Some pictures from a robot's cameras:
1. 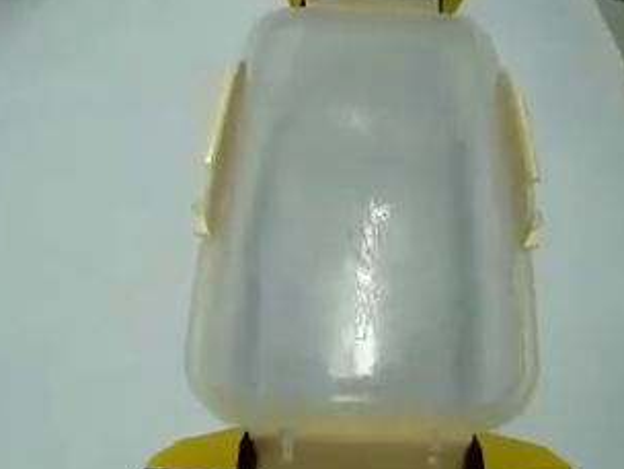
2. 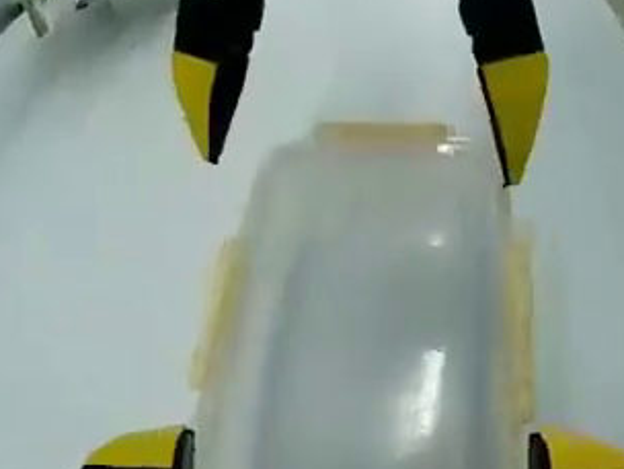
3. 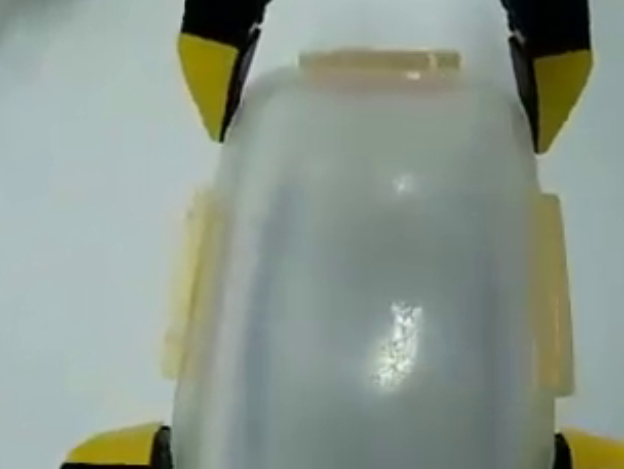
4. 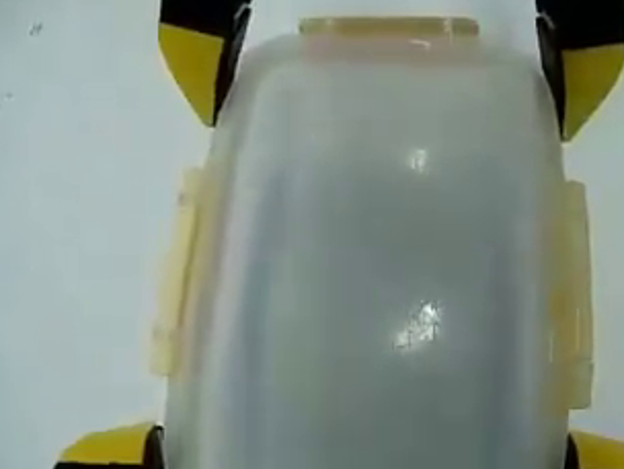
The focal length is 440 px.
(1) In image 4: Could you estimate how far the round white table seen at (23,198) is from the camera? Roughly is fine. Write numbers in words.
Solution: twenty-four centimetres
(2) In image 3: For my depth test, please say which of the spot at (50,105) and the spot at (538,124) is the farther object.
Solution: the spot at (50,105)
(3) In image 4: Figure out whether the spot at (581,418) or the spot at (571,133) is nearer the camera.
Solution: the spot at (571,133)
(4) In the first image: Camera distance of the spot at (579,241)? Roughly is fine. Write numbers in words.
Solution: twenty-one centimetres
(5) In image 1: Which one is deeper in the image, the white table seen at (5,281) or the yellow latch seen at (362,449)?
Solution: the white table
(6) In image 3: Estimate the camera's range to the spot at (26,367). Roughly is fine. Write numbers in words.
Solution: twenty-one centimetres
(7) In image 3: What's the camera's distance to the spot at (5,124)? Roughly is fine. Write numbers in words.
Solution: thirty centimetres
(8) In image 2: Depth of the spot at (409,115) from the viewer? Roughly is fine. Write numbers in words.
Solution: twenty-nine centimetres
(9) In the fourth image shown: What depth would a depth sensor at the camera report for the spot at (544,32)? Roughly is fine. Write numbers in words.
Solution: nine centimetres
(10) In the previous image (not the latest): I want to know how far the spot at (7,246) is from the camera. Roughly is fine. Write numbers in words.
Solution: twenty-five centimetres
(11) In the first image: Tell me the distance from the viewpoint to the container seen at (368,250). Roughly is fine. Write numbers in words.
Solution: eighteen centimetres
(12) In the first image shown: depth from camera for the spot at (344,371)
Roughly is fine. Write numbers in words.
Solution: sixteen centimetres
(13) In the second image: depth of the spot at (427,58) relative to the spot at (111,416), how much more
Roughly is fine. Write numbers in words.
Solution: ten centimetres
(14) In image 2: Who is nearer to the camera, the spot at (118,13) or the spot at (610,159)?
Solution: the spot at (610,159)
